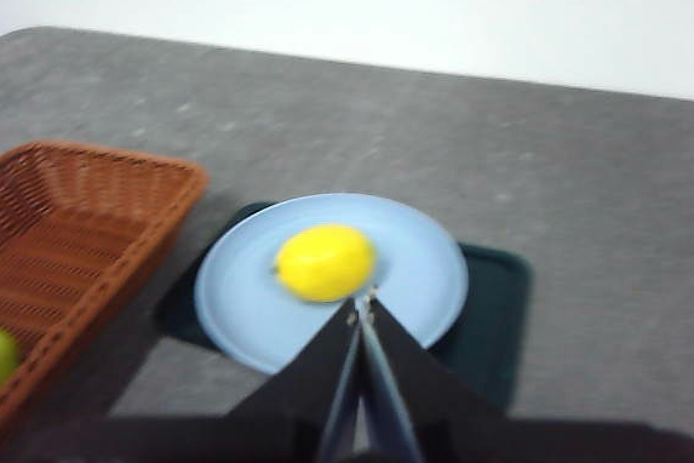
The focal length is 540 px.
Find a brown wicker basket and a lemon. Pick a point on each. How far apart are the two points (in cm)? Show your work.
Brown wicker basket: pixel (69, 223), depth: about 49.1 cm
Lemon: pixel (325, 262), depth: about 38.3 cm
Gap across the image: about 23.6 cm
Depth gap = 49.1 - 38.3 = 10.8 cm
Total distance = sqrt(gap across the image^2 + depth gap^2) = sqrt(23.6^2 + 10.8^2) = 26.0 cm
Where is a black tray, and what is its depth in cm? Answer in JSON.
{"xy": [479, 348], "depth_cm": 38.4}
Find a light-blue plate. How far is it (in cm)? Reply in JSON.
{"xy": [250, 316], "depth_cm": 40.2}
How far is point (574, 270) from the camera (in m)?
0.452
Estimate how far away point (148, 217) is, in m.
0.488
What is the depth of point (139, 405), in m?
0.356
